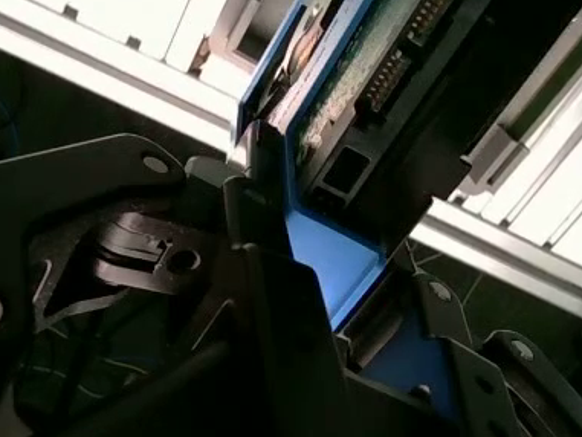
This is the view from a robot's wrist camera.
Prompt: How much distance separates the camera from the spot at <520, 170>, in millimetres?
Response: 415 mm

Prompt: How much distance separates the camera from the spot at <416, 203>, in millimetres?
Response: 131 mm

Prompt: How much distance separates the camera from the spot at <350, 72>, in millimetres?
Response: 139 mm

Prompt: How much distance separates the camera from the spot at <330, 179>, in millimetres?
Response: 129 mm

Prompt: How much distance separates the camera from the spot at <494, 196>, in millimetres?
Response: 424 mm

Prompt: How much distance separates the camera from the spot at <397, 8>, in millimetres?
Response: 127 mm

